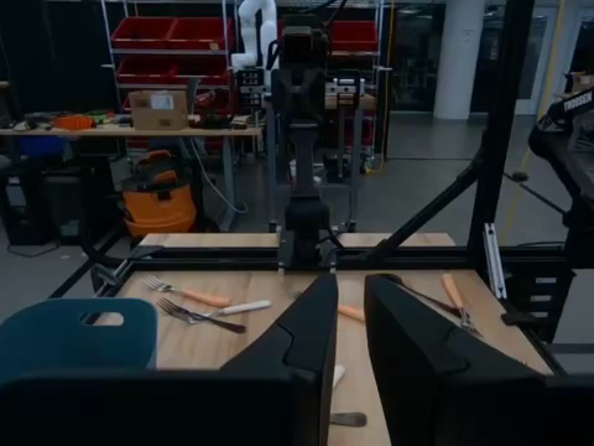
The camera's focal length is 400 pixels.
**Question:** Please determine how far apart the surface at (302, 171) and the surface at (104, 92) are. Give it in m.
**Answer:** 4.35 meters

**Question:** What's the depth of the surface at (451, 55) in this frame in m?
**Answer:** 5.02 meters

**Question:** How far is the surface at (116, 29) from me, looking through this camera in m?
**Answer:** 3.79 meters

**Question:** I'd like the distance from the camera to the surface at (254, 197). Give it in m.
**Answer:** 3.55 meters

**Question:** Range to the surface at (302, 171) in m?
**Answer:** 0.76 meters

**Question:** How far is the surface at (548, 358) from where the picture was taken in m?
**Answer:** 0.59 meters

**Question:** Depth estimate for the surface at (458, 295), please. Give it in m.
**Answer:** 0.74 meters

**Question:** Looking at this photo, what's the depth of the surface at (104, 92) in m?
**Answer:** 4.37 meters

